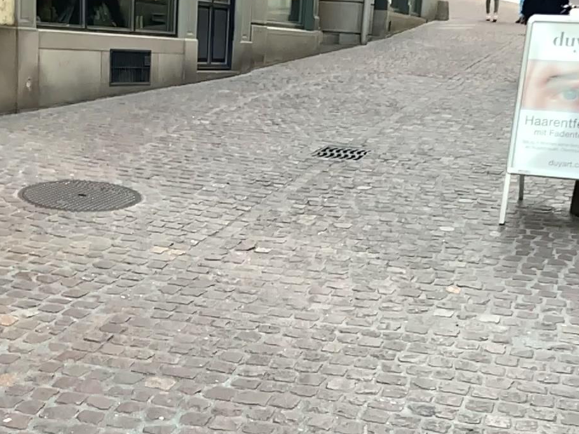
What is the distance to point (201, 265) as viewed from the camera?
477cm

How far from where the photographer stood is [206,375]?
11.7ft

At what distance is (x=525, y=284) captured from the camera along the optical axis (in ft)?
15.2

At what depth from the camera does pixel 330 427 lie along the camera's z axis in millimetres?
3182

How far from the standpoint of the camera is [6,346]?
12.3 feet

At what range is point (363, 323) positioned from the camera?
409 centimetres
